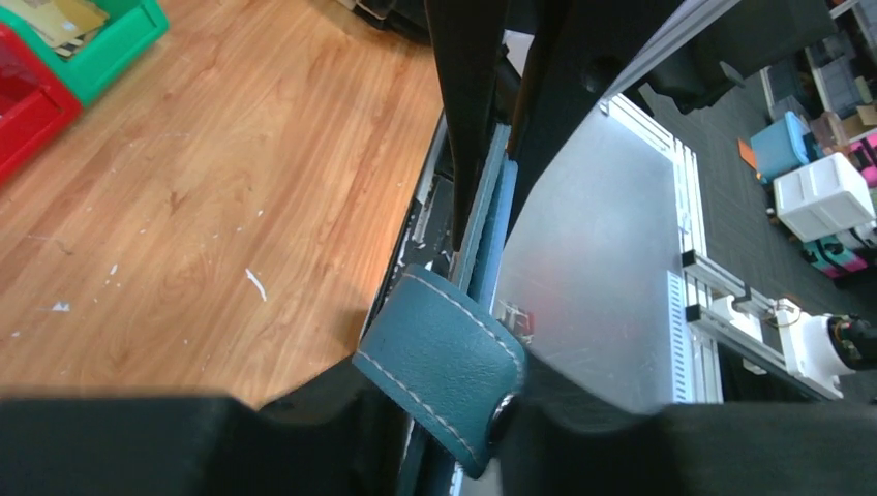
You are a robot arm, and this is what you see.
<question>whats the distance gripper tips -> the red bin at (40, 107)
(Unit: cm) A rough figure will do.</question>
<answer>Approx. 37 centimetres</answer>
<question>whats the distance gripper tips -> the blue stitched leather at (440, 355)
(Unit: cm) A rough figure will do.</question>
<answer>Approx. 7 centimetres</answer>
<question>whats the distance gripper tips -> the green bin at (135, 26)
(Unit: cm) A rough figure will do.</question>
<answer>Approx. 42 centimetres</answer>
